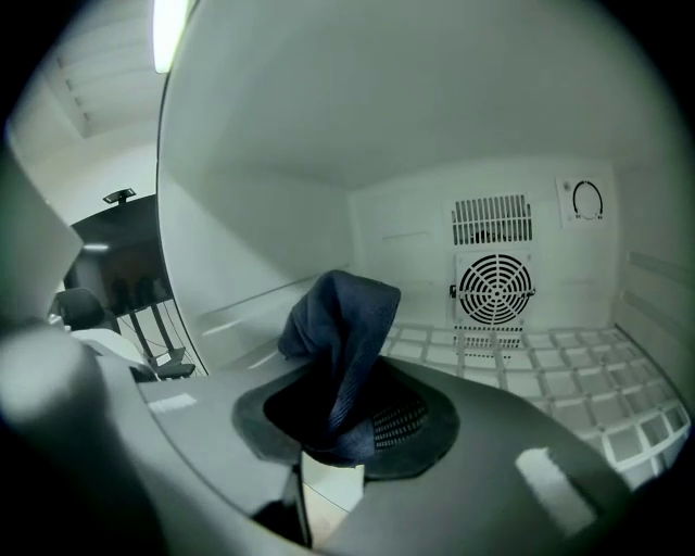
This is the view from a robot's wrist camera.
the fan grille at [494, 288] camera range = 14 cm
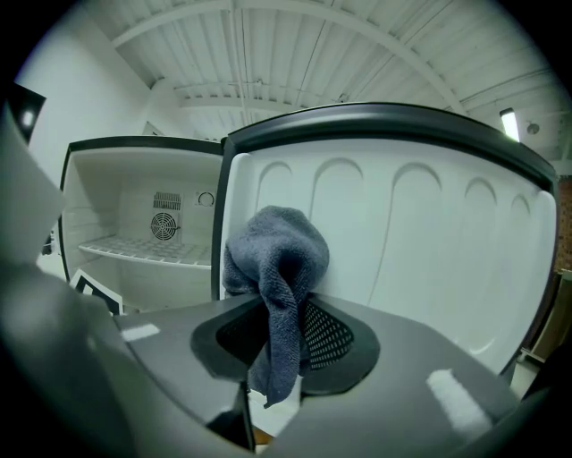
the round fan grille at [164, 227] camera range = 31 cm
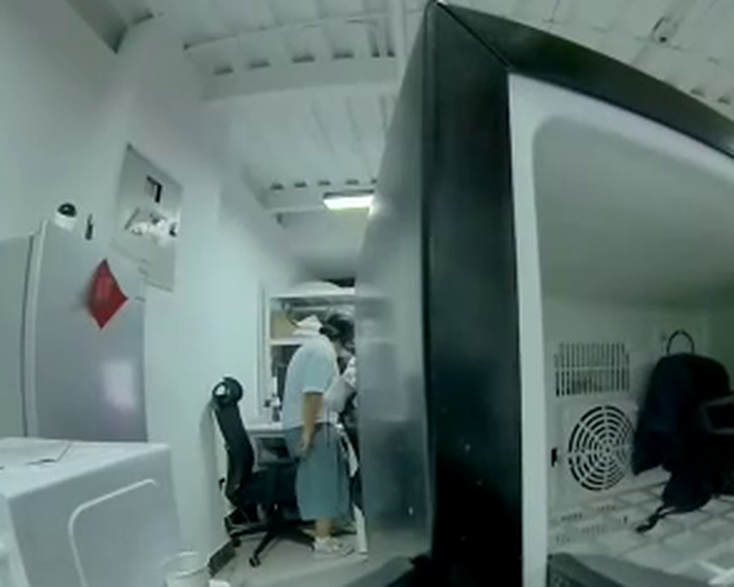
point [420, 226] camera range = 8 cm
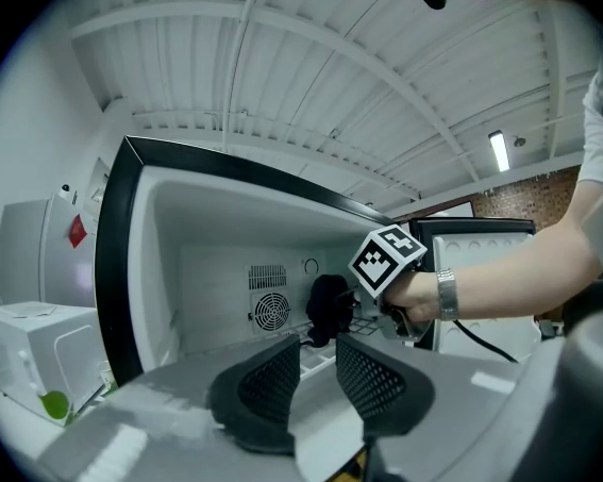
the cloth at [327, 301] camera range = 29 cm
